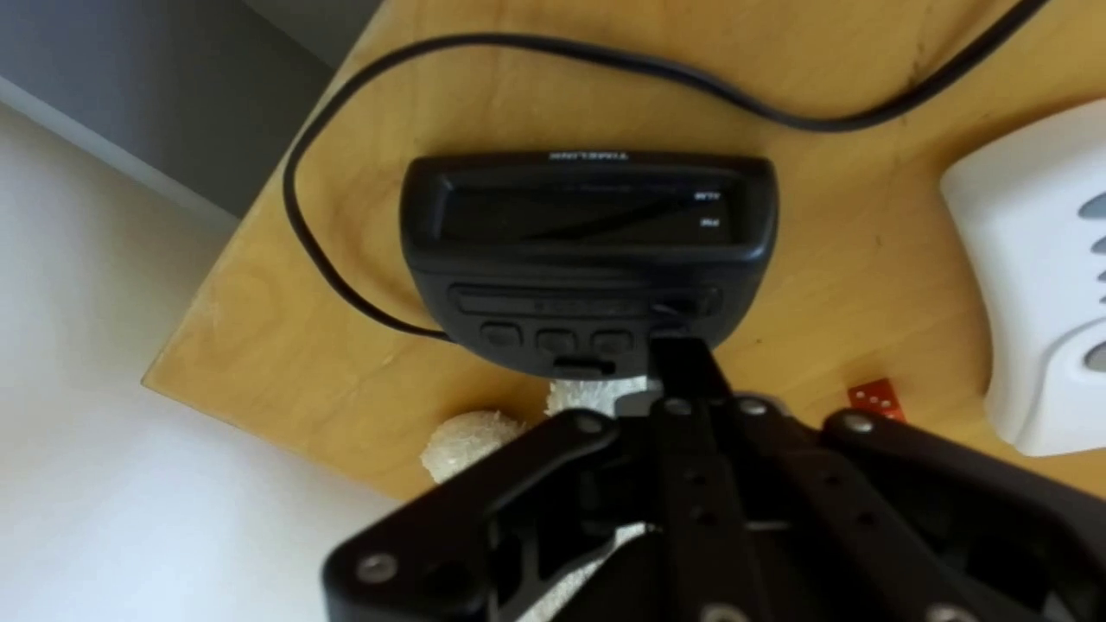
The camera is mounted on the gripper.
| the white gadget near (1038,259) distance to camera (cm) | 15.9 |
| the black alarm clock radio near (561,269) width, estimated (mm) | 65 |
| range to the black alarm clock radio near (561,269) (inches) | 6.2 |
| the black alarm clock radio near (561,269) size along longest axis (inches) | 3.6 |
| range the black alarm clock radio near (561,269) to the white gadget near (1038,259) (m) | 0.119 |
